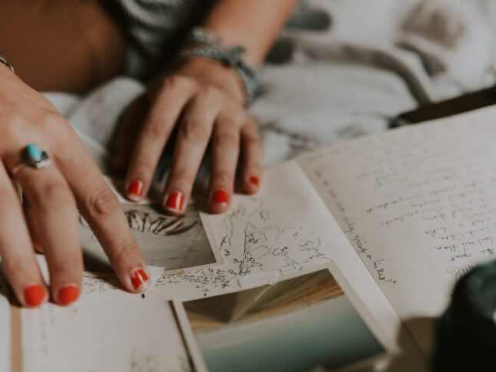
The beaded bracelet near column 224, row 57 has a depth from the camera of 566 mm.
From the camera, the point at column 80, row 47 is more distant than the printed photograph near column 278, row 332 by 202 mm.
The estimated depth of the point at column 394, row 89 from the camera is 586 mm.
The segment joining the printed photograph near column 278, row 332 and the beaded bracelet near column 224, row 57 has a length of 259 mm.
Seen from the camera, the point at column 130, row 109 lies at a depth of 531 mm.
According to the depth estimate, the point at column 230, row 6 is 597 mm from the camera.
